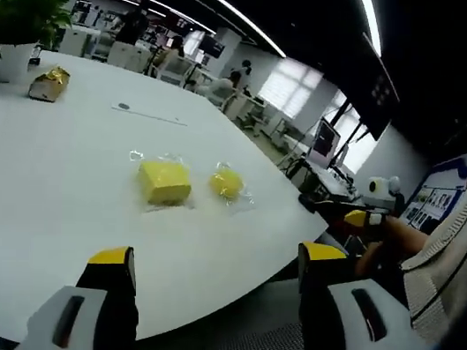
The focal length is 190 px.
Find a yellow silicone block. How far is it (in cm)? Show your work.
Location: (163, 179)
Edges: (139, 182), (189, 182)
Size in the image = 189 - 139 = 50 px
Actual size ≈ 9.2 cm
Distance = focal length × actual size / size in the image = 190 × 9.2 / 50 = 35.0 cm
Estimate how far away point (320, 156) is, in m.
0.955
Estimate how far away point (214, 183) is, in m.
0.447
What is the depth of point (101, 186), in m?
0.271
